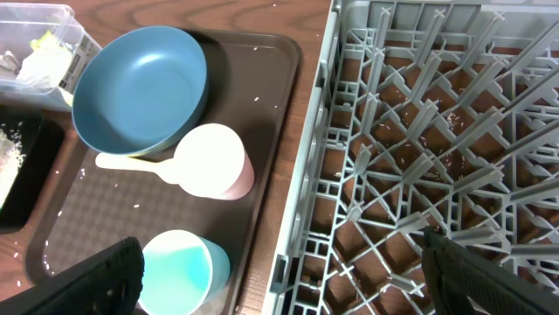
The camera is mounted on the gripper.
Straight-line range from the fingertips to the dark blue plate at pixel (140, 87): 0.43 m.
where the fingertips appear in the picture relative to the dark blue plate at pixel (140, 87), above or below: Below.
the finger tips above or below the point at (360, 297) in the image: Above.
